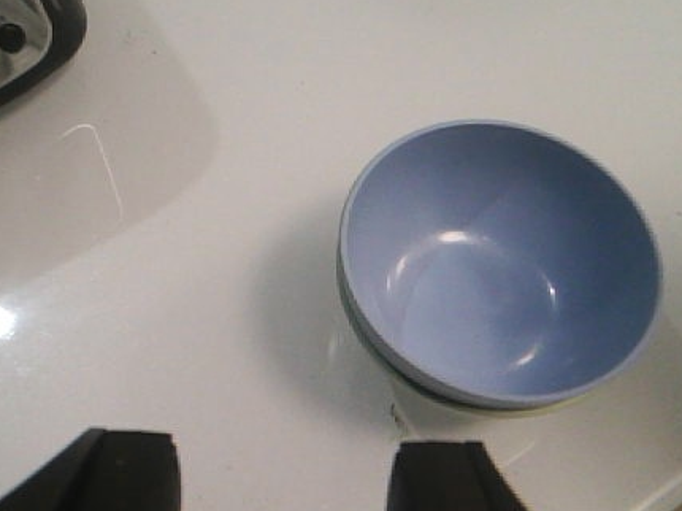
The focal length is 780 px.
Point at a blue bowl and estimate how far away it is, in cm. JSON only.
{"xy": [500, 262], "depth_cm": 37.9}
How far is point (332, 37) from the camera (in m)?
0.458
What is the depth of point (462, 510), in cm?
9.6
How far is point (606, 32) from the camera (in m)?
0.455
